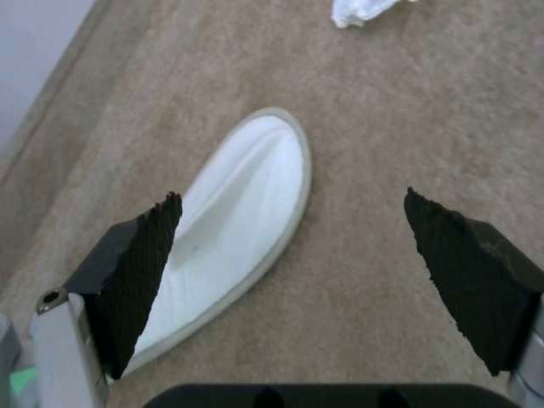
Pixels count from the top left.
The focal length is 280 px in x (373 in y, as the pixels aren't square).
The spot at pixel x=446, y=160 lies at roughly 22.9 centimeters from the camera.
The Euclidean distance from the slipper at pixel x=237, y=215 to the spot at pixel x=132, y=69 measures 31.0 centimeters.
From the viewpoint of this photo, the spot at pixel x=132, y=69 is 42.8 centimeters away.
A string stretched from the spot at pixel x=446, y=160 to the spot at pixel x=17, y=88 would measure 61.1 centimeters.
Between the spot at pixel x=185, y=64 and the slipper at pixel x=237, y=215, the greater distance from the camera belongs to the spot at pixel x=185, y=64.
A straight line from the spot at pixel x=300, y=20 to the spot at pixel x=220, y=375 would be 30.8 centimeters long.
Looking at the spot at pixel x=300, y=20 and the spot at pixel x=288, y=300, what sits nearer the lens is the spot at pixel x=288, y=300.
